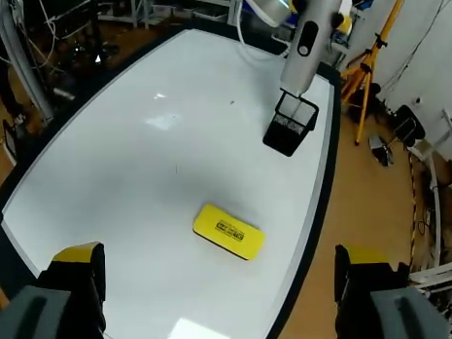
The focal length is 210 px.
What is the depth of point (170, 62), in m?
0.547
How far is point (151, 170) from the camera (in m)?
0.366
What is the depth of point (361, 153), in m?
1.528
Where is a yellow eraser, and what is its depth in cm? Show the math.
Location: (235, 236)
Opposite edges: (220, 247), (236, 218)
Size in pixels = sqrt((236 - 220)**2 + (247 - 218)**2) = 33 px
Actual size ~ 5.0 cm
Distance = focal length * actual size / size in pixels = 210 * 5.0 / 33 = 31.8 cm
